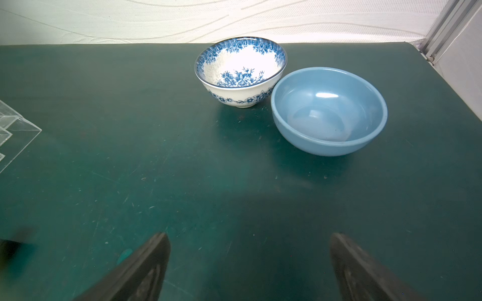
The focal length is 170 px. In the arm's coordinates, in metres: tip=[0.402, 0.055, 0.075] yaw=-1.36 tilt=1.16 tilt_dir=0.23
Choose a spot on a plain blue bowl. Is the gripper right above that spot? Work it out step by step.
Plain blue bowl: at (330, 113)
Going straight down, the gripper lands at: (250, 262)
Gap right in the image ~ 0.111 m
Gap up in the image ~ 0.159 m
Image right, in the arm's axes = (cos(yaw), sin(yaw)) = (cos(-1.36), sin(-1.36)) = (0.209, -0.978)
Image up, in the arm's axes = (-sin(yaw), cos(yaw)) = (0.978, 0.209)
Move = gap right * image right + gap up * image up = 0.111 * (0.209, -0.978) + 0.159 * (0.978, 0.209) = (0.179, -0.075) m
Target = tip + move = (0.402, 0.055) + (0.179, -0.075) = (0.581, -0.020) m
Distance to move = sqrt(0.179**2 + (-0.075)**2) = 0.194 m
Lined up (within 0.02 m)? 0.194 >= 0.02, so no
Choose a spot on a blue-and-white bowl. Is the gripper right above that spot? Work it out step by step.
Blue-and-white bowl: at (240, 67)
Going straight down, the gripper lands at: (250, 262)
Gap right in the image ~ -0.013 m
Gap up in the image ~ 0.240 m
Image right, in the arm's axes = (cos(yaw), sin(yaw)) = (cos(-1.36), sin(-1.36)) = (0.209, -0.978)
Image up, in the arm's axes = (-sin(yaw), cos(yaw)) = (0.978, 0.209)
Move = gap right * image right + gap up * image up = -0.013 * (0.209, -0.978) + 0.240 * (0.978, 0.209) = (0.232, 0.063) m
Target = tip + move = (0.402, 0.055) + (0.232, 0.063) = (0.634, 0.118) m
Distance to move = sqrt(0.232**2 + 0.063**2) = 0.240 m
Lined up (within 0.02 m)? 0.240 >= 0.02, so no
